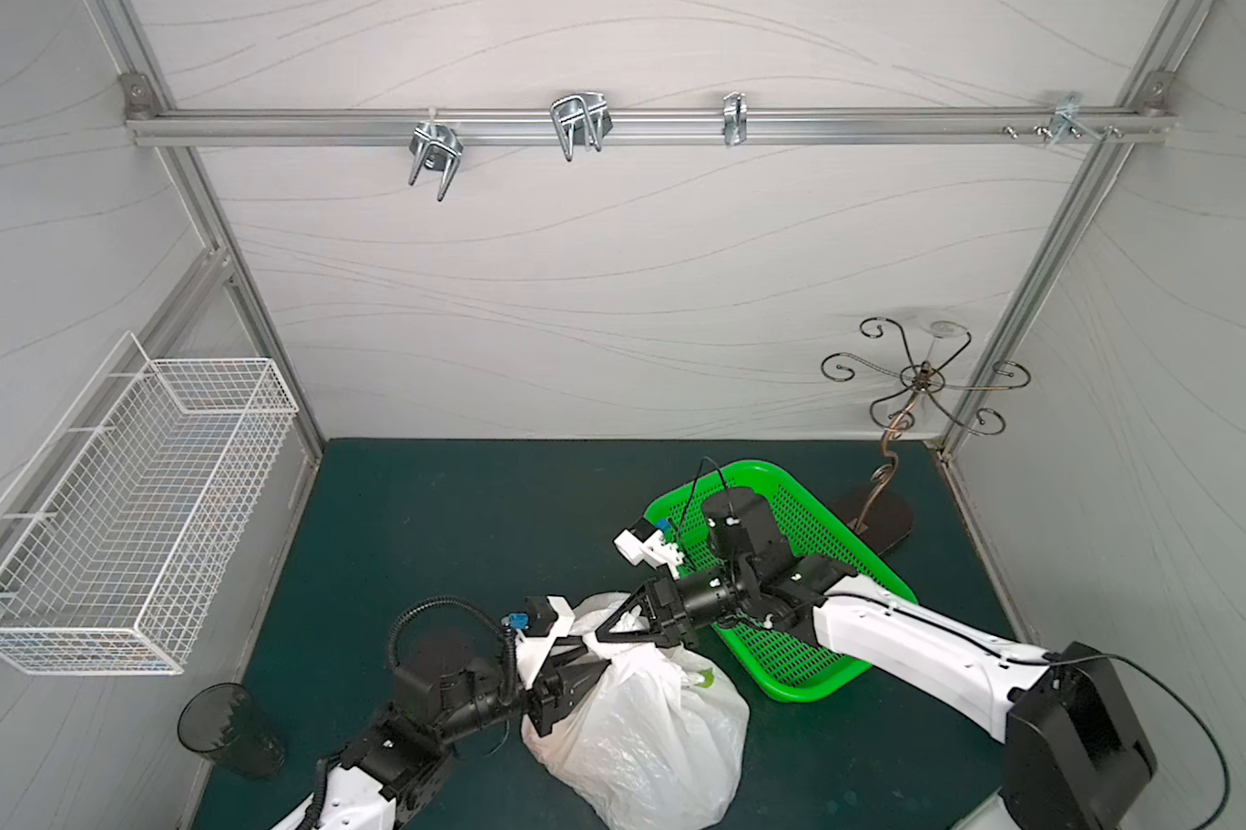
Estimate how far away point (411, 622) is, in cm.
55.1
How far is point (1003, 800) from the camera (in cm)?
49.1
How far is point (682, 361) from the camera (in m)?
1.150
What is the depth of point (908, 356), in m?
0.909
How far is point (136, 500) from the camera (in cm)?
73.5
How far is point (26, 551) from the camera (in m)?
0.604
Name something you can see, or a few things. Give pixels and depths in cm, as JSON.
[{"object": "white wire basket", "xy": [106, 552], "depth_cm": 69.2}, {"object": "bronze ornate hook stand", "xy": [876, 515], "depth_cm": 107.2}]
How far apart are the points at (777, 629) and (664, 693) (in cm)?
14.4
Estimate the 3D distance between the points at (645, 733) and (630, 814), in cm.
11.2
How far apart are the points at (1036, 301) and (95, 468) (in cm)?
125.8
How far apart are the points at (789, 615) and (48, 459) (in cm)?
74.6
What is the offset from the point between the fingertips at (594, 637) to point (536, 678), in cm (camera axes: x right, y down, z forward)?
-5.6, 2.8, -6.5
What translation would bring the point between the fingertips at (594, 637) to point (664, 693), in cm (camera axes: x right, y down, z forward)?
7.4, 5.1, -3.3
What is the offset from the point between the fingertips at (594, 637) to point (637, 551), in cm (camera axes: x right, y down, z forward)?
4.8, -9.3, 2.4
